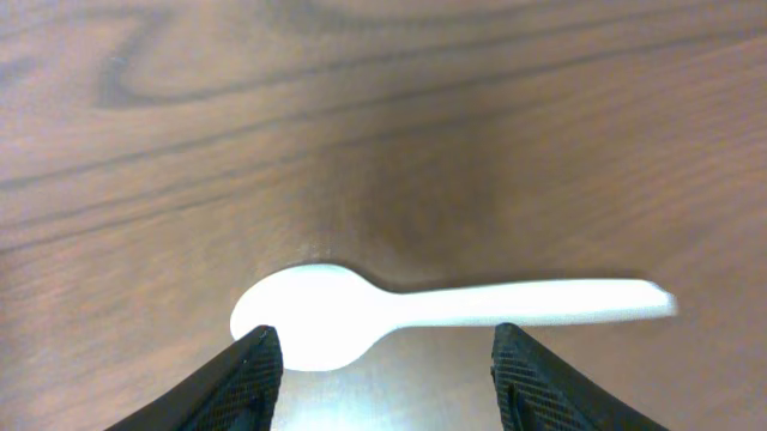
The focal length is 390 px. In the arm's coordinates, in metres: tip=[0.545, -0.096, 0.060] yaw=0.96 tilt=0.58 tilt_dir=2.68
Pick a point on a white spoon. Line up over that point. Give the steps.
White spoon: at (331, 313)
Where the gripper would land: (395, 322)
Error right in the picture ≈ -0.027 m
Error up in the picture ≈ 0.003 m
Picture right, in the arm's axes = (cos(yaw), sin(yaw)) = (cos(0.96), sin(0.96)) = (0.574, 0.819)
Picture up, in the arm's axes = (-sin(yaw), cos(yaw)) = (-0.819, 0.574)
Move = error right · picture right + error up · picture up = -0.027 · (0.574, 0.819) + 0.003 · (-0.819, 0.574) = (-0.018, -0.020) m
Target = tip + move = (0.545, -0.096) + (-0.018, -0.020) = (0.527, -0.116) m
Distance to move = √((-0.018)² + (-0.020)²) = 0.027 m
Lined up before the move (within 0.02 m)? 0.027 ≥ 0.02, so no
